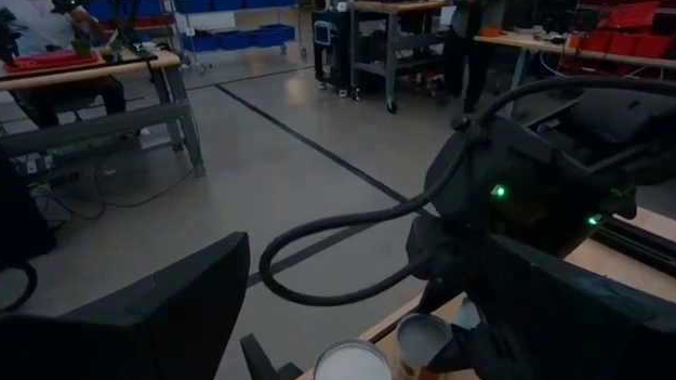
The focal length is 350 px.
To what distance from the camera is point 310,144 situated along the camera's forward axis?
3061 mm

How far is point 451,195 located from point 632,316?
0.597 ft

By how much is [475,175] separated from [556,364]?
0.524 ft

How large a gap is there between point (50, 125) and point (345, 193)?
189.5cm

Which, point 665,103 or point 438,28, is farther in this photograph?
point 438,28

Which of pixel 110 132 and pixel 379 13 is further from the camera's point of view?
pixel 379 13

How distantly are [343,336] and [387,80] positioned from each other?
2.731 m

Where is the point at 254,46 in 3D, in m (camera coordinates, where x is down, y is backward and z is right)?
(-2.072, -5.060, -1.199)

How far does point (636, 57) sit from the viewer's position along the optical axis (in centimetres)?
226.1

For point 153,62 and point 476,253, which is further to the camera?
point 153,62

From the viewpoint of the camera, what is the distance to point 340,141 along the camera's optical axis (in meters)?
3.093

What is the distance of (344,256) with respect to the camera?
73.89 inches

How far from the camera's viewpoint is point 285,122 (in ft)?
11.428

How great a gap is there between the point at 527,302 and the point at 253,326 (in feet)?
5.222

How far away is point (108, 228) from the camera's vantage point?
6.965 ft

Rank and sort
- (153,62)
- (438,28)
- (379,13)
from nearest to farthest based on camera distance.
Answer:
1. (153,62)
2. (379,13)
3. (438,28)

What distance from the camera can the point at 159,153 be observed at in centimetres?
296.2

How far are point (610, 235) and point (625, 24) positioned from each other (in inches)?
98.95

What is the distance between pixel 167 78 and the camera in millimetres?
2318

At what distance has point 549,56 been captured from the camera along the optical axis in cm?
316.7

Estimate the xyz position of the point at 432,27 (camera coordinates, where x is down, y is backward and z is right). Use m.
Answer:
(-1.786, -3.836, 1.035)

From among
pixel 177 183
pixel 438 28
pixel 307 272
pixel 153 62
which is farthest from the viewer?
pixel 438 28

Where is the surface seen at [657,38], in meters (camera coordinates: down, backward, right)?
(-0.955, -2.169, 2.010)
